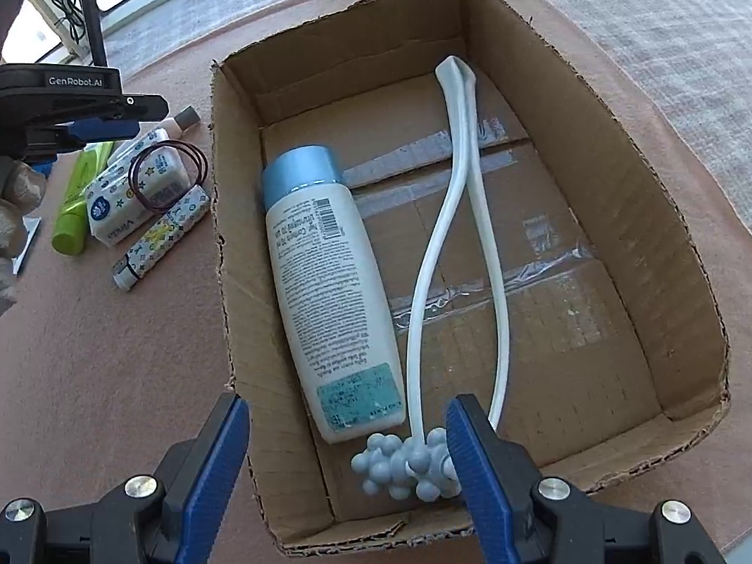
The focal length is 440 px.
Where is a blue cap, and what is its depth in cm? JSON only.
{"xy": [306, 165], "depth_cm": 21.1}
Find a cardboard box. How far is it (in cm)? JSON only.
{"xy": [619, 341], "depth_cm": 16.7}
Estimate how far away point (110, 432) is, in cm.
22.0
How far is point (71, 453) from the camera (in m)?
0.222
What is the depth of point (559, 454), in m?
0.158
